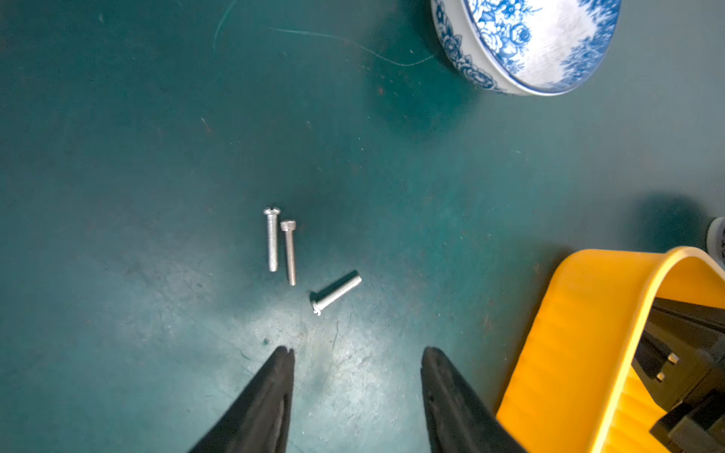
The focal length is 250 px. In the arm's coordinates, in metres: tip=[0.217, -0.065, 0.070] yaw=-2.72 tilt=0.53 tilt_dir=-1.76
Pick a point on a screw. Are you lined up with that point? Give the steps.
Screw: pixel (288, 225)
Spot straight below the gripper: (328, 308)
Offset right in the picture ≈ -0.022 m
Offset up in the picture ≈ 0.046 m
Picture right, in the arm's axes = (cos(yaw), sin(yaw)) = (cos(-2.72), sin(-2.72)) = (-0.912, -0.409)
Picture up, in the arm's axes = (-sin(yaw), cos(yaw)) = (0.409, -0.912)
Move = offset right × picture right + offset up × picture up = -0.022 × (-0.912, -0.409) + 0.046 × (0.409, -0.912) = (0.039, -0.033) m
Target = tip + move = (0.217, -0.065) + (0.039, -0.033) = (0.256, -0.098) m
Length of the move = √(0.039² + (-0.033)²) = 0.051 m
Lined up (within 0.02 m)? 0.051 ≥ 0.02, so no
